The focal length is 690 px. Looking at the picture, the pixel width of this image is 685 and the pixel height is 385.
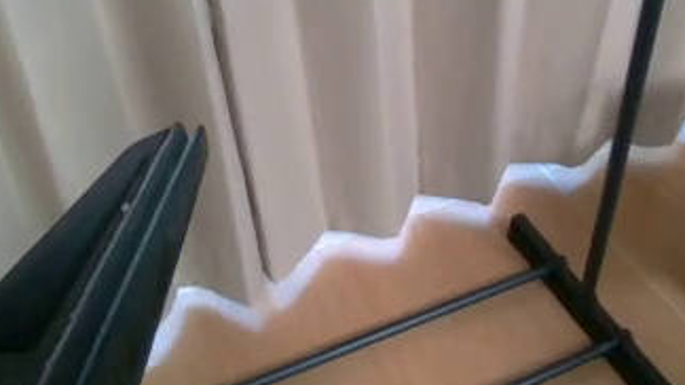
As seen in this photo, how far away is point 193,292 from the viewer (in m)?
1.148

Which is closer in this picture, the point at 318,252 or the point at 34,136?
the point at 34,136

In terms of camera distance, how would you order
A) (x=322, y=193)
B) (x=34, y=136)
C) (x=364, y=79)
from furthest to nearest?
(x=322, y=193)
(x=364, y=79)
(x=34, y=136)

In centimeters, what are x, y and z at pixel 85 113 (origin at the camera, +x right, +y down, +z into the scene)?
(-30.8, -9.7, 86.1)

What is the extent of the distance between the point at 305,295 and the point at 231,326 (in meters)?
0.126

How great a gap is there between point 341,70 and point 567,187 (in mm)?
557

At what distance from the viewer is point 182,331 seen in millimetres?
1118

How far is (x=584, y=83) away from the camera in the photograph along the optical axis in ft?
3.758

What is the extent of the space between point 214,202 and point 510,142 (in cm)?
52.8

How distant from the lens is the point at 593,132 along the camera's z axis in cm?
123.8

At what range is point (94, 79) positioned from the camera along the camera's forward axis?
0.854 meters

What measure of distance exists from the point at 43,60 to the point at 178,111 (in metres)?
0.165

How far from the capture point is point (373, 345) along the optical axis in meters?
1.060

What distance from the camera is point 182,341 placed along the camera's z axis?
43.47 inches

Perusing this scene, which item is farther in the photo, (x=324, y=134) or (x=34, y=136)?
(x=324, y=134)

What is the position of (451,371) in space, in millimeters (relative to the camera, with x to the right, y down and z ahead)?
(160, 261, 1015)

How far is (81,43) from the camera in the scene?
822 mm

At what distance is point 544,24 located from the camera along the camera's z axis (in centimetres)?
108.2

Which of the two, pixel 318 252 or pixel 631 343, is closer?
pixel 631 343

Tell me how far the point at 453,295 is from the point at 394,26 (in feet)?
1.459

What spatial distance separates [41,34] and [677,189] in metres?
1.085

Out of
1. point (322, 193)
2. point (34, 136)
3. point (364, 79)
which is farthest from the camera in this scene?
point (322, 193)

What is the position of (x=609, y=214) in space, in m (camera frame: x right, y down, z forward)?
(0.359, 0.029, 0.907)
